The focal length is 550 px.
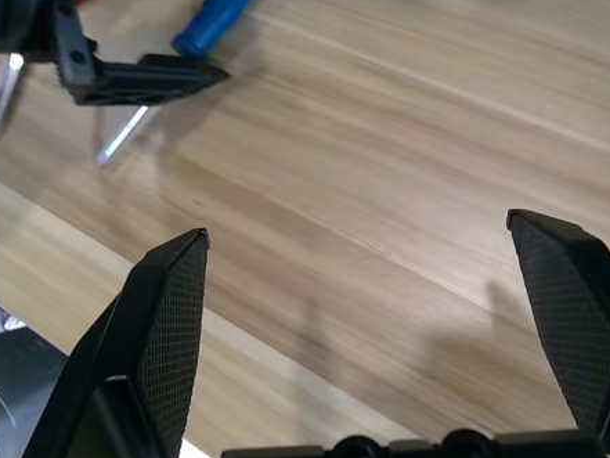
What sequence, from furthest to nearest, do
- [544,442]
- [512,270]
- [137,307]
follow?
[512,270] > [137,307] > [544,442]

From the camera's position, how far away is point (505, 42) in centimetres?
26.0

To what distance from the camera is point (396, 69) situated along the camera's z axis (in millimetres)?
274

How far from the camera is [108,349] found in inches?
3.40

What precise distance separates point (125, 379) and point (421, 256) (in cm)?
19.2

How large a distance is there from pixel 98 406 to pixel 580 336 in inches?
3.18

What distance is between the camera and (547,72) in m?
0.25

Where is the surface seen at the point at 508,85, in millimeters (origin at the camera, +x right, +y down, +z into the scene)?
(98, -70, 256)

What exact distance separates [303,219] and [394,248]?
1.90 inches

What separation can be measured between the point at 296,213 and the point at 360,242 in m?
0.04

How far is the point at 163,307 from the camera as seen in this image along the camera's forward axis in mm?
97

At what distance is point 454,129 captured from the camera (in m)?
0.26

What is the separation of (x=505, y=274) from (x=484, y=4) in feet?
0.45

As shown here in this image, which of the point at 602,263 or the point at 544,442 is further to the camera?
the point at 602,263

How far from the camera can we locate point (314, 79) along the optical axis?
28.5cm

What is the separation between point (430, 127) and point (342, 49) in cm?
6.5

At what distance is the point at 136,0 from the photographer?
1.072 ft

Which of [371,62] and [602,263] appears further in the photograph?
[371,62]

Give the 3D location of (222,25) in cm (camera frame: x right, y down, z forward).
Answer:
(-4.5, -11.2, 29.6)

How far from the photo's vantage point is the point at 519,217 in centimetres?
12.5

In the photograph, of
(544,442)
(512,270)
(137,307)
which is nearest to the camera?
(544,442)

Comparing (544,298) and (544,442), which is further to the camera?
(544,298)

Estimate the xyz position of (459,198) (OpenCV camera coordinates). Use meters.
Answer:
(0.073, -0.014, 0.254)
